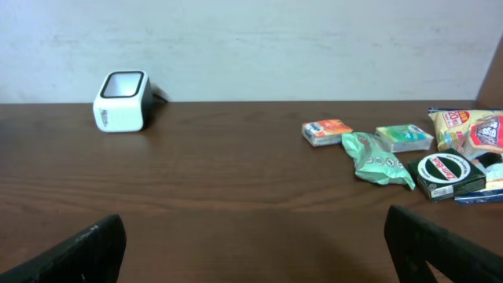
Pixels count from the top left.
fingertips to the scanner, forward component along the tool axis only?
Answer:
36.6 cm.
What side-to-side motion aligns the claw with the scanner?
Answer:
22.8 cm left.
